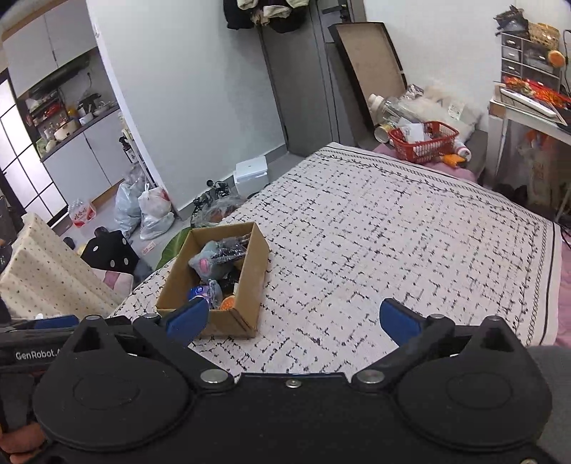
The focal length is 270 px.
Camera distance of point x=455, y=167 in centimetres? 63.9 centimetres
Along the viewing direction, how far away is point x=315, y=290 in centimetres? 46.4 centimetres
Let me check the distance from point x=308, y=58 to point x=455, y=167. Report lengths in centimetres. 104.7 centimetres
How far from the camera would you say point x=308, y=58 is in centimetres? 123.4 centimetres
